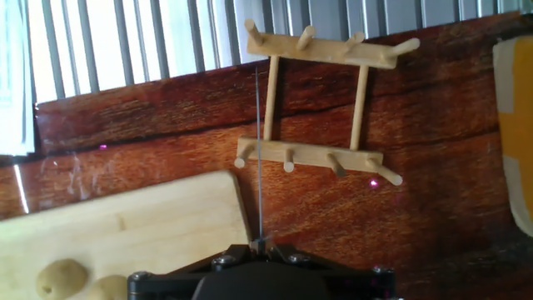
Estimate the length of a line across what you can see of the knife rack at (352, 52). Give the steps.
Physical size ≈ 13.2 cm
Edges: (316, 166), (331, 40)
Size in pixels = √((331 - 316)² + (166 - 40)²) = 127 px
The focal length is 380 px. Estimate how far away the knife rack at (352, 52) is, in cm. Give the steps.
Distance = focal length × physical size / size in pixels = 380 × 13.2 / 127 = 39.5 cm
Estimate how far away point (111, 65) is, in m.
0.416
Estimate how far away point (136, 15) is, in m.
0.411
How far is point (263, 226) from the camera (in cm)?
42.8
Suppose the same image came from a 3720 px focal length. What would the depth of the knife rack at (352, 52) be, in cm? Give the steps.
Distance = focal length × physical size / size in pixels = 3720 × 13.2 / 127 = 386.6 cm
